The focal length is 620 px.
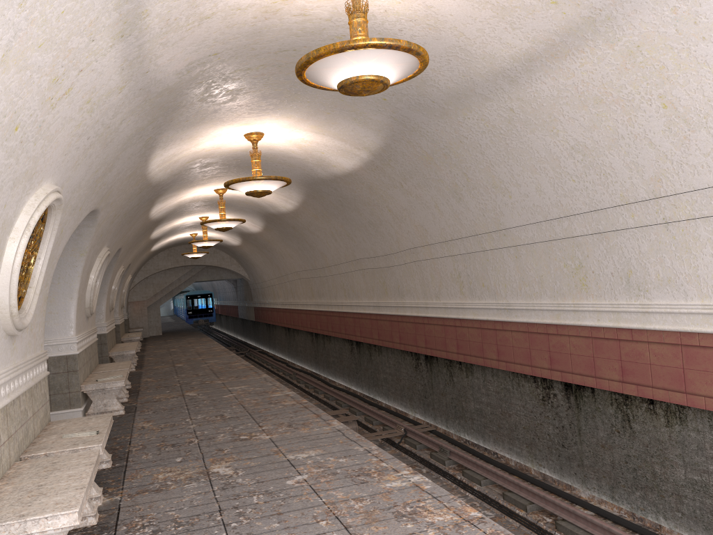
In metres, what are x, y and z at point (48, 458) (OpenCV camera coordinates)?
(-2.37, 1.47, 4.76)

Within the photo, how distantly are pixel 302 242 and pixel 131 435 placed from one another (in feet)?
31.2

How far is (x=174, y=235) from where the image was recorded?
71.4ft

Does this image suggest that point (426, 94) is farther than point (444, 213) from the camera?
No

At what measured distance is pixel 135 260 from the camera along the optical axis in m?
20.3

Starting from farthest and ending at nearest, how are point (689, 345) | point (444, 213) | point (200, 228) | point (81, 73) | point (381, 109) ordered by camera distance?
1. point (200, 228)
2. point (444, 213)
3. point (381, 109)
4. point (689, 345)
5. point (81, 73)

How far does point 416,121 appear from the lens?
297 inches

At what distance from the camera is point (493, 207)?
309 inches

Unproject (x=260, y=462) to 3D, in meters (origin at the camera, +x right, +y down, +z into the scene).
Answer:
(-0.93, 1.89, 5.99)

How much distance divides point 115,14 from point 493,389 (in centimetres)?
711

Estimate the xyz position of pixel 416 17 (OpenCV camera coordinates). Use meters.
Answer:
(0.52, -2.19, 5.43)

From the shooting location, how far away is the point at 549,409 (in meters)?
7.72

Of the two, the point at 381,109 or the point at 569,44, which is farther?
the point at 381,109

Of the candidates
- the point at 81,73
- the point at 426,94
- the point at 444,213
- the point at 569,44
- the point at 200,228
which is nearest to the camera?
the point at 81,73

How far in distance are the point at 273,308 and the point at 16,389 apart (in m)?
19.3

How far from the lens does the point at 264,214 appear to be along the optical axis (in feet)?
54.0

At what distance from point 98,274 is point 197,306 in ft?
115

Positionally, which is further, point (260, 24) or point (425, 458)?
point (425, 458)

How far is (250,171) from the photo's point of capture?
11986mm

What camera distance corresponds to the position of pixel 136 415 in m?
9.01

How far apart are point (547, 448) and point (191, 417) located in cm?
475

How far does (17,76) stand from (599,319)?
18.7ft

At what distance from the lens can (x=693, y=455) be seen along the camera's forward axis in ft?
18.6
